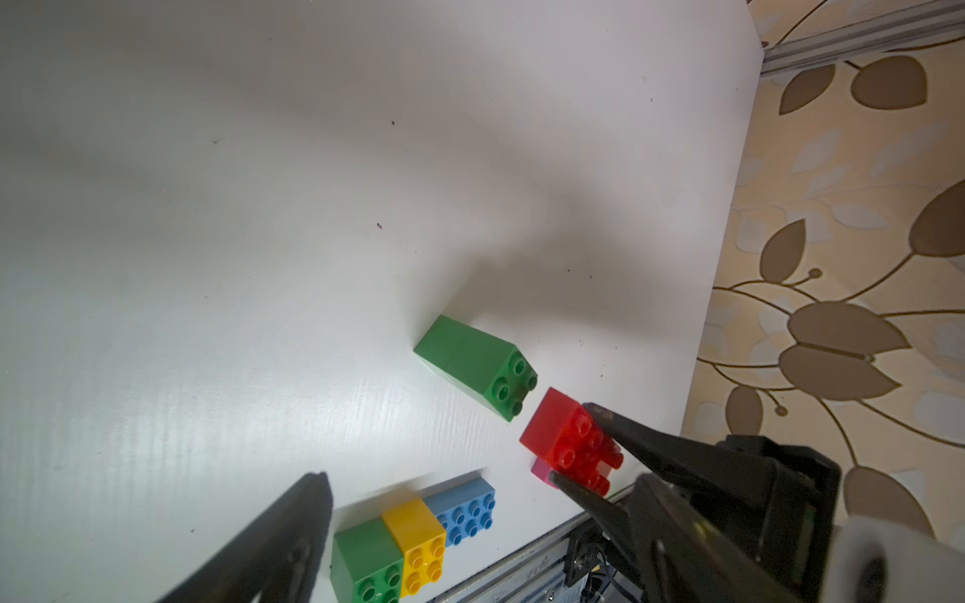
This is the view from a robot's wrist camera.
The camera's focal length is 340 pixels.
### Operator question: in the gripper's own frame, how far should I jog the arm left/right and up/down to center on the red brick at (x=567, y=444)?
4.6 cm to the right, 5.7 cm down

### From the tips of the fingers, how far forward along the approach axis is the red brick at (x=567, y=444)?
6.6 cm

